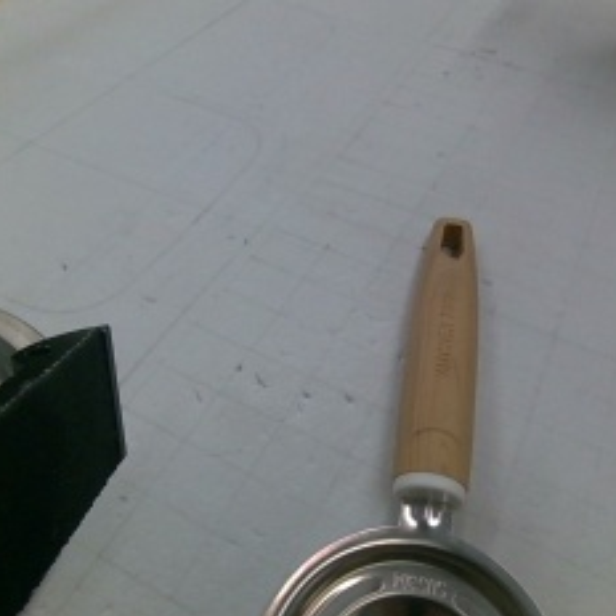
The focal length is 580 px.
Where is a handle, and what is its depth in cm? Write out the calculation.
Location: (442, 370)
Edges: (407, 356), (476, 363)
Apparent size = √((476 - 407)² + (363 - 356)²) = 69 px
Real size ≈ 2.2 cm
Distance = focal length × real size / apparent size = 580 × 2.2 / 69 = 18.5 cm
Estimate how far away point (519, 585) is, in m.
0.16
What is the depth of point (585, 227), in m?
0.26
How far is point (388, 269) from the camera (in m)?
0.23
